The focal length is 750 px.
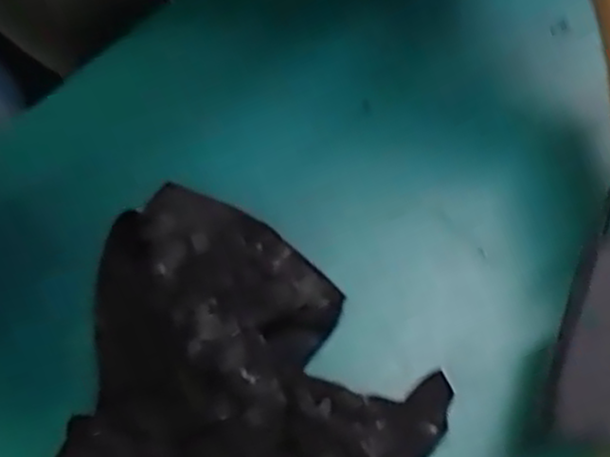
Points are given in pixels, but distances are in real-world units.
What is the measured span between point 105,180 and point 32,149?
0.040 meters

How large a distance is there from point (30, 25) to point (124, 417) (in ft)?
0.583

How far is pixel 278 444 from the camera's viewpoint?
28.9cm

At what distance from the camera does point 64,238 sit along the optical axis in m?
0.427

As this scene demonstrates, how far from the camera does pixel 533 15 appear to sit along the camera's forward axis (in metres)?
0.397

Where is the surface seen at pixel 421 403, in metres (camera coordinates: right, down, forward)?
(0.049, 0.073, 0.301)

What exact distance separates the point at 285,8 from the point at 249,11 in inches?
0.85

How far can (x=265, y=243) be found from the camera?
0.332 m

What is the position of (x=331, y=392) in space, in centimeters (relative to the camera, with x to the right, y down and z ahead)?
(1.2, 7.1, 31.4)

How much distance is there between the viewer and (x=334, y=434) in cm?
29.9

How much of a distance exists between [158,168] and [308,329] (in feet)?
0.565

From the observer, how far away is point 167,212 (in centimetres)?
32.8

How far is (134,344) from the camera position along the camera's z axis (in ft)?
1.049

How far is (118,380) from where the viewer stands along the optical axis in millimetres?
316

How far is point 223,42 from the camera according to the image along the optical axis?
466 millimetres

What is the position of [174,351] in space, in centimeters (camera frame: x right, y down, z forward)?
(-5.0, 4.9, 29.7)

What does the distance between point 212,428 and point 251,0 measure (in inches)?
10.62

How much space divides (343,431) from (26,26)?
0.733ft
